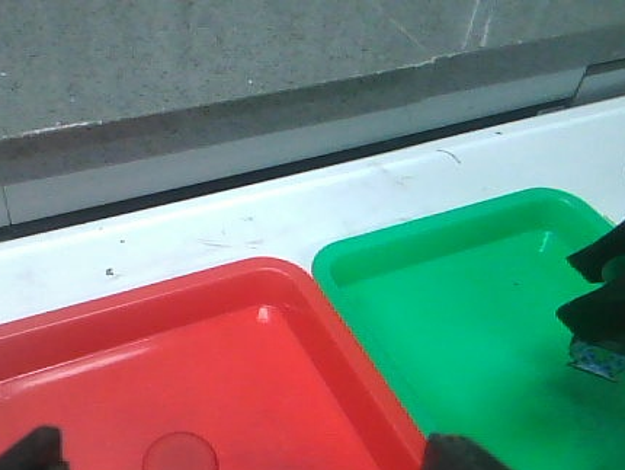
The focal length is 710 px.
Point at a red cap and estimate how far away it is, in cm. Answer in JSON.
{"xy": [179, 461], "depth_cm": 35.7}
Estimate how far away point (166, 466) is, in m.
0.355
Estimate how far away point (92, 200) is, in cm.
58.2
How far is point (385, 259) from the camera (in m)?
0.562
